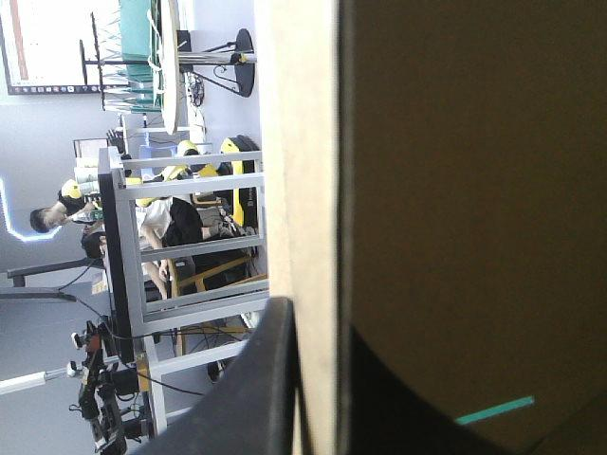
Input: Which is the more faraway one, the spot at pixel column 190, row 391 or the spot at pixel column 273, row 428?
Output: spot at pixel column 190, row 391
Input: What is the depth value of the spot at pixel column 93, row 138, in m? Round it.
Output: 4.8
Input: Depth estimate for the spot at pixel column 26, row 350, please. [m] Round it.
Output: 3.8
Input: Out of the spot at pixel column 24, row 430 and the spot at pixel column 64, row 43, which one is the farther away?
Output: spot at pixel column 64, row 43
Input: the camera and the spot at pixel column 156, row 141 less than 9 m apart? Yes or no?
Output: yes
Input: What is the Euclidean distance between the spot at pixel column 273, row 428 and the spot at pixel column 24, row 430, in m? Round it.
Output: 3.8
